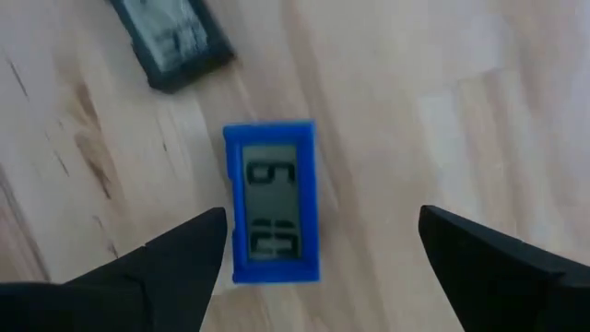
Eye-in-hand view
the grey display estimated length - 4.5 cm.
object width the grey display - 2.0 cm.
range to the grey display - 11.8 cm.
